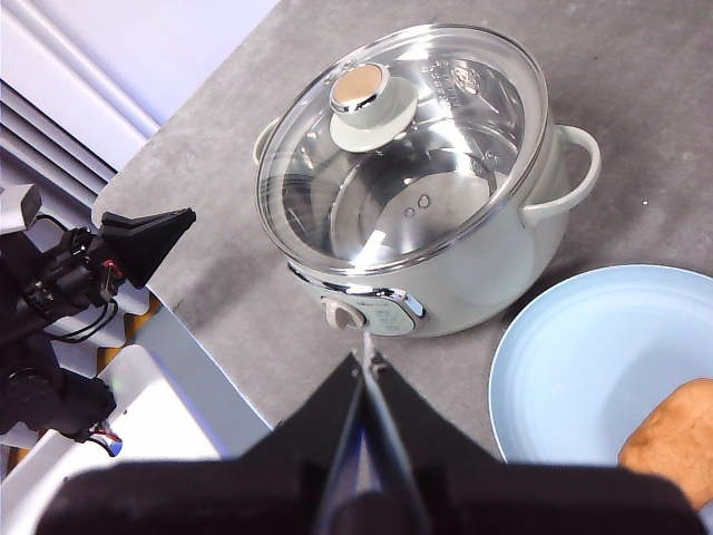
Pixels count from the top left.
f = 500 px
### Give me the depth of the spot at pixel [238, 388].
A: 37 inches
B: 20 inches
B

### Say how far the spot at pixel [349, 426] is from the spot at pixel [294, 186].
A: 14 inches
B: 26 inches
A

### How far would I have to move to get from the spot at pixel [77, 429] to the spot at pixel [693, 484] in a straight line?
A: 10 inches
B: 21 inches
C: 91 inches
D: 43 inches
B

